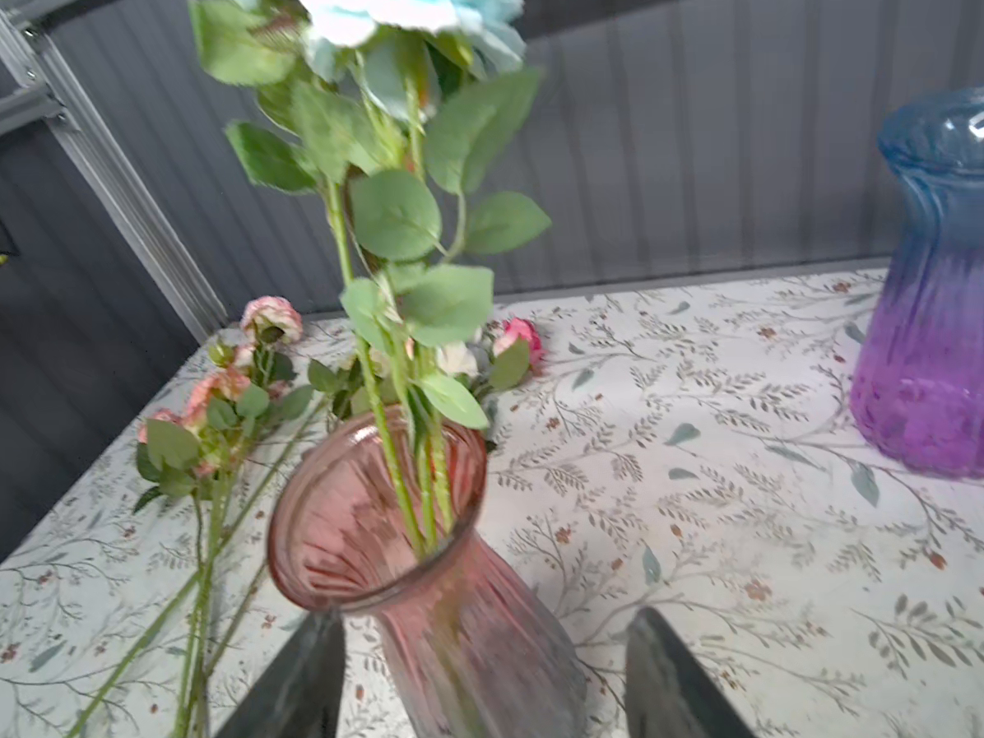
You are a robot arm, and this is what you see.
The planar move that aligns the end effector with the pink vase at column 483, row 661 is 0.2 cm right and 15.7 cm down.
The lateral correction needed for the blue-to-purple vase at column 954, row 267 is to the right.
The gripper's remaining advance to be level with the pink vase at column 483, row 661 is 9.9 cm.
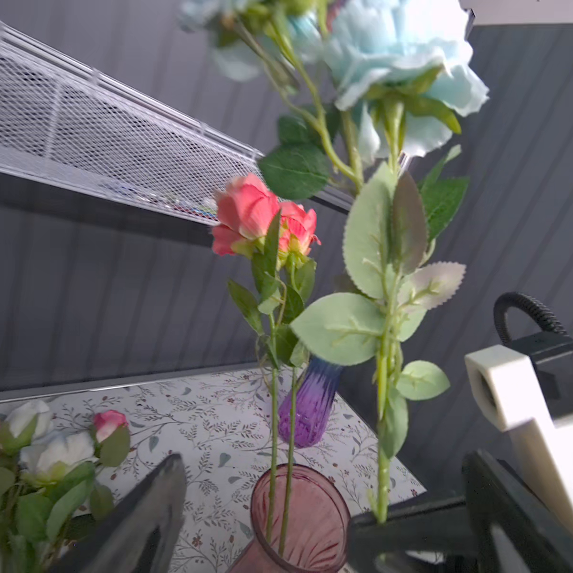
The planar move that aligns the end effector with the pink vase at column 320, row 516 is 0.3 cm left and 25.1 cm down.
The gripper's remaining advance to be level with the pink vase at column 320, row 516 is 13.2 cm.
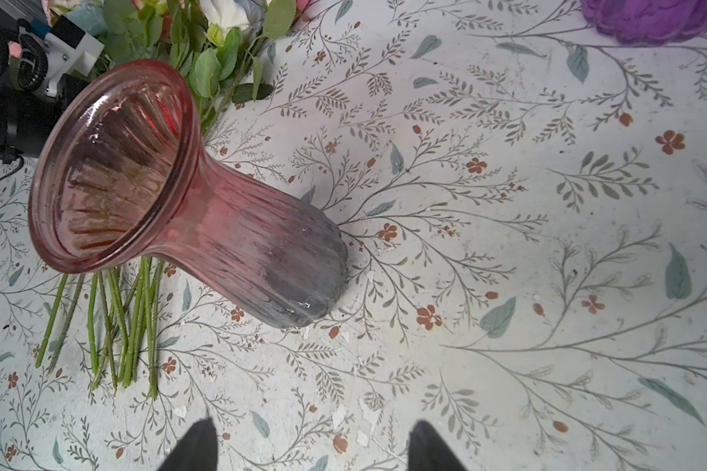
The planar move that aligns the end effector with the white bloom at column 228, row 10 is 8.7 cm left and 10.1 cm up.
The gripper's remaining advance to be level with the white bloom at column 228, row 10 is 41.7 cm.
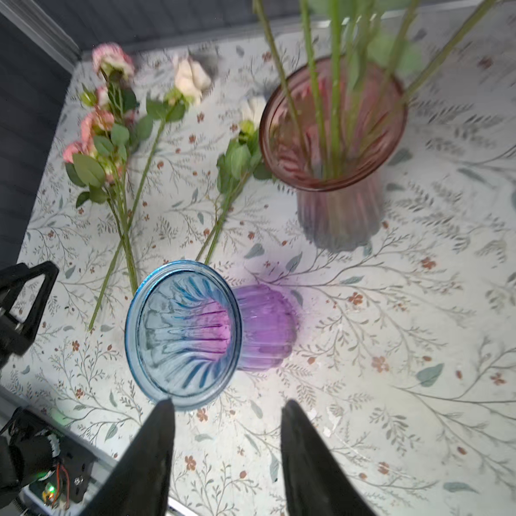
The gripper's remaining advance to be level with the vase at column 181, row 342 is 12.0 cm.
